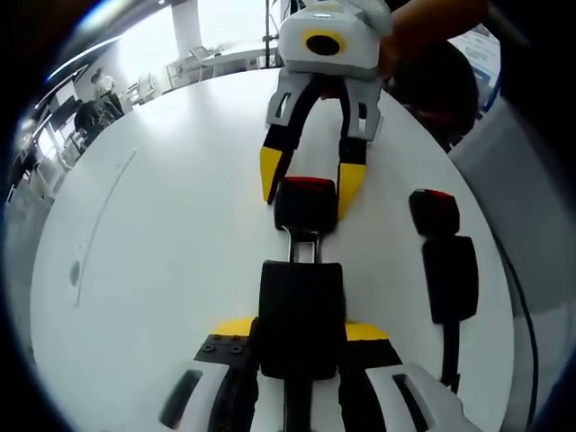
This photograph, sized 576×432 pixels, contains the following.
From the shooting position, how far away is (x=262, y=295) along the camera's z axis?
107 mm

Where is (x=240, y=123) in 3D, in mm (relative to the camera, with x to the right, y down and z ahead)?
(-88, -165, 254)

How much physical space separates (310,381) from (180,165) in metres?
0.274

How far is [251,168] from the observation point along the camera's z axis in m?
0.201

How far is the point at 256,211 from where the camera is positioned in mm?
173

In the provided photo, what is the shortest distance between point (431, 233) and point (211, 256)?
0.654 ft

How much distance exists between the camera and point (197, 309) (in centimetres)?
12.9

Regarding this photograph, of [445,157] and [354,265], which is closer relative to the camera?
[354,265]

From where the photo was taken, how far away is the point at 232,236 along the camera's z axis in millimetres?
161

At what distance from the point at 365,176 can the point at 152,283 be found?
245 millimetres

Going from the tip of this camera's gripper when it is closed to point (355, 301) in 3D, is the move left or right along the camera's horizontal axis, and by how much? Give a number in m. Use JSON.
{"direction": "right", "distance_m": 0.040}

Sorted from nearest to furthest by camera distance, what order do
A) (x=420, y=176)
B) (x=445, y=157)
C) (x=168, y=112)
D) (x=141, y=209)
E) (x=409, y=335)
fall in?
(x=409, y=335) < (x=141, y=209) < (x=420, y=176) < (x=445, y=157) < (x=168, y=112)

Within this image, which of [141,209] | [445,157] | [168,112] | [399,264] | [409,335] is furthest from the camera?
[168,112]

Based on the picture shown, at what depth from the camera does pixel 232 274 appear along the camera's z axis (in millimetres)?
144

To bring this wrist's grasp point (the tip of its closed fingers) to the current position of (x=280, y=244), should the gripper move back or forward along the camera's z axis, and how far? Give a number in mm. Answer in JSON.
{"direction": "forward", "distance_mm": 42}

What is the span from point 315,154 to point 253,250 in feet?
0.441

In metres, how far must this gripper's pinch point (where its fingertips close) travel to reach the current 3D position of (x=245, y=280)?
0.055

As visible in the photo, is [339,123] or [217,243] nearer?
[217,243]

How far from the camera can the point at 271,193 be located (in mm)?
167

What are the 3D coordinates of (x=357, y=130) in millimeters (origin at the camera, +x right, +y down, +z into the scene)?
(49, -81, 135)

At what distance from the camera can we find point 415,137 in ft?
0.828

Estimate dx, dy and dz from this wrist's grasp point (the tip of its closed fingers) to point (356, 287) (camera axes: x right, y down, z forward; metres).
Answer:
(0.043, -0.014, 0.024)

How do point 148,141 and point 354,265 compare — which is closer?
point 354,265

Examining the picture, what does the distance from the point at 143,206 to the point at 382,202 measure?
0.279 metres

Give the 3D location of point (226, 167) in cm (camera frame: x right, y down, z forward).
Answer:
(-8.3, -7.2, 20.3)

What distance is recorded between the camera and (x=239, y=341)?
76 mm

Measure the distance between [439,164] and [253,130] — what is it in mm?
285
